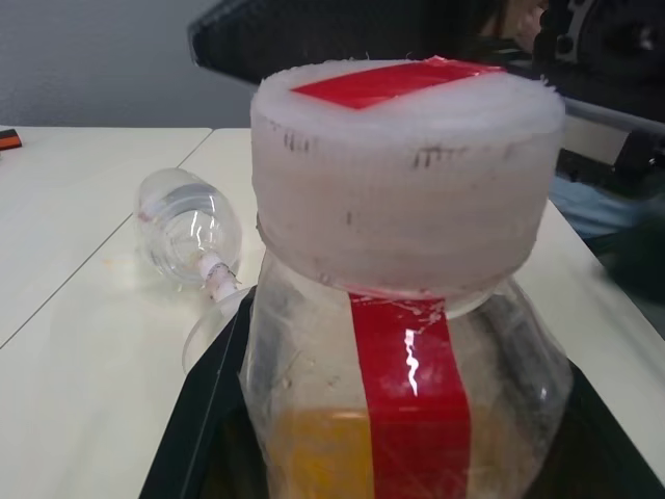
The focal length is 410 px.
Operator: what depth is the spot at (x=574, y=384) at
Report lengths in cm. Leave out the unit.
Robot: 6.8
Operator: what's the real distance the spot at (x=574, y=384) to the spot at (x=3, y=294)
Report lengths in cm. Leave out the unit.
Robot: 35.8
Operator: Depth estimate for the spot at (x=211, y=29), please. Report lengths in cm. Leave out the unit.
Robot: 7.2
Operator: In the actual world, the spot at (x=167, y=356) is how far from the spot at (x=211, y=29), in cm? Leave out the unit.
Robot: 21.3
